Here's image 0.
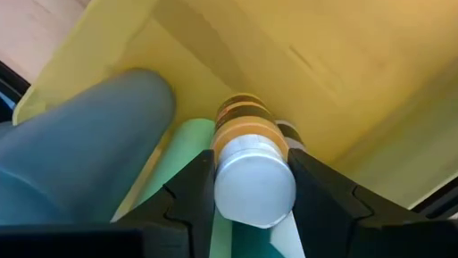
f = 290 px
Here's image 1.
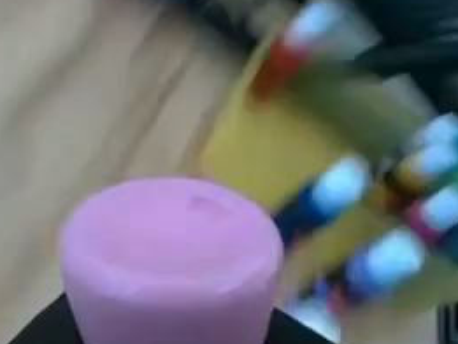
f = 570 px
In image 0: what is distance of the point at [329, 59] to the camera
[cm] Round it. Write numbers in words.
nineteen centimetres
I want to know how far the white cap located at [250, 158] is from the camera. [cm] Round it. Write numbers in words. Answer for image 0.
nine centimetres
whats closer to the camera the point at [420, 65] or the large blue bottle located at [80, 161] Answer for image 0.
the large blue bottle located at [80, 161]
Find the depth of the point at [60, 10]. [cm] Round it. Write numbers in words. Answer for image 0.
nineteen centimetres
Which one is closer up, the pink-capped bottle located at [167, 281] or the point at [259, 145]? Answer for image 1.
the pink-capped bottle located at [167, 281]
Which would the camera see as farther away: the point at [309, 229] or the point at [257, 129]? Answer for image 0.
the point at [257, 129]
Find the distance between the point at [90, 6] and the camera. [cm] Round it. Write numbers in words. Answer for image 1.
fifty-two centimetres
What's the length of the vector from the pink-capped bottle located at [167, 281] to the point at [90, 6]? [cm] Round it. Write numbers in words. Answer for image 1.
fifty centimetres
